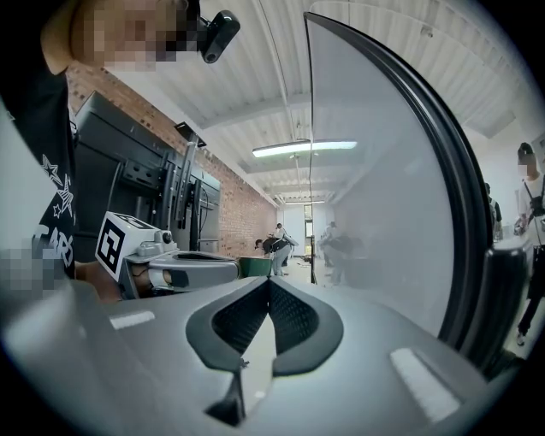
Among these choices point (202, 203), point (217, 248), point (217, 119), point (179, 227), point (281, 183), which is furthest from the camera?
point (281, 183)

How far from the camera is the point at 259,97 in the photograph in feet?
3.890

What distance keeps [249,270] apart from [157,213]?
189.6 centimetres

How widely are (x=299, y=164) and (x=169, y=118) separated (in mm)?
2274

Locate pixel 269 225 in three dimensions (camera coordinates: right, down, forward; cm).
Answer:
(-8.0, 22.7, 400.2)

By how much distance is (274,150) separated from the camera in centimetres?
169.2

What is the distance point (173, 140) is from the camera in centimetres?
103.8

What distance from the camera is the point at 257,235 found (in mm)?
3141

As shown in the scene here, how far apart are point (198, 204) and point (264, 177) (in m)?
2.719

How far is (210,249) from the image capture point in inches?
34.90

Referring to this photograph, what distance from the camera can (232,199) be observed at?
219.4 cm

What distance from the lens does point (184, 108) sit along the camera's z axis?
1.084 meters

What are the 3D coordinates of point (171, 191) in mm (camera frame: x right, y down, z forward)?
(-437, -115, 471)

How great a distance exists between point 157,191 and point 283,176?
9.639 feet

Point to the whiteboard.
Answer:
(385,213)

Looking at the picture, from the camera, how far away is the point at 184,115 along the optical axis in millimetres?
1112

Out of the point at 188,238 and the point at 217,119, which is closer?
the point at 188,238

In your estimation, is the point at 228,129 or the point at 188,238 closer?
the point at 188,238
